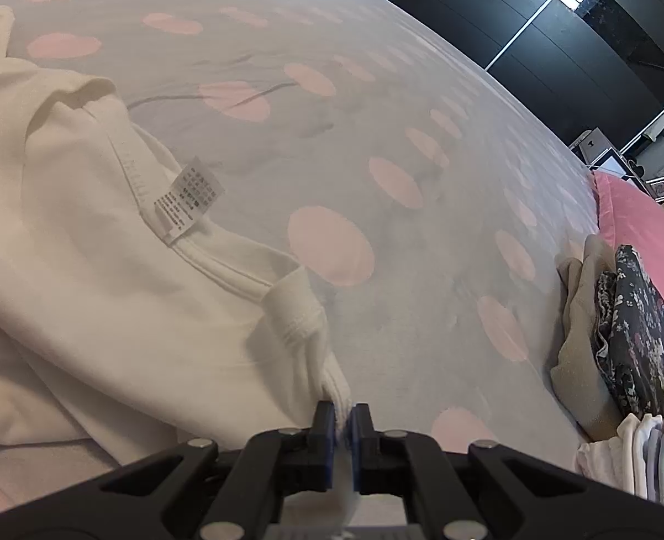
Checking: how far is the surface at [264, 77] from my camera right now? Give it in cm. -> ~42.2 cm
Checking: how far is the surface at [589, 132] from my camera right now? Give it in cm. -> ~188.7 cm
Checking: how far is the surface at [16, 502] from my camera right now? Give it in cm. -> ~11.4 cm
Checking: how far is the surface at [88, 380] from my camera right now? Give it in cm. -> ~11.8 cm
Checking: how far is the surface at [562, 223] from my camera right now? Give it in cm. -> ~69.2 cm
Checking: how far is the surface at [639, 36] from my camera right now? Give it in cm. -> ~159.2 cm
